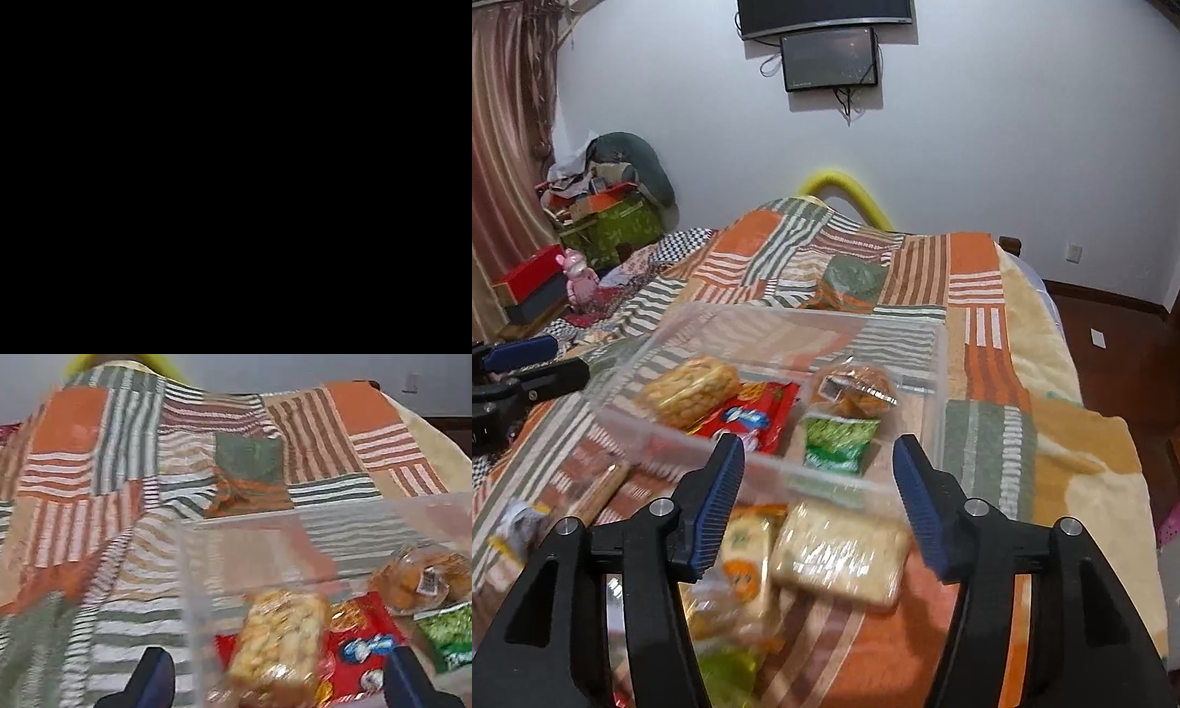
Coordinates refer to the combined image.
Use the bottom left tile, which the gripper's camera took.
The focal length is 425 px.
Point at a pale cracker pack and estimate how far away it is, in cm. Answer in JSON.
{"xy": [281, 646], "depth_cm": 22.5}
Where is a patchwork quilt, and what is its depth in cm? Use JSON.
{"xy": [60, 529], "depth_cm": 51.1}
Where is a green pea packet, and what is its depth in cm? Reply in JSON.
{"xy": [457, 632], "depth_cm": 27.4}
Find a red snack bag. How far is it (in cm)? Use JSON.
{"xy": [360, 646], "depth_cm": 25.5}
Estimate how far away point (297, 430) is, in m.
0.70
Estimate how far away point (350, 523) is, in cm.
31.4
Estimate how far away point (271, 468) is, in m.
0.62
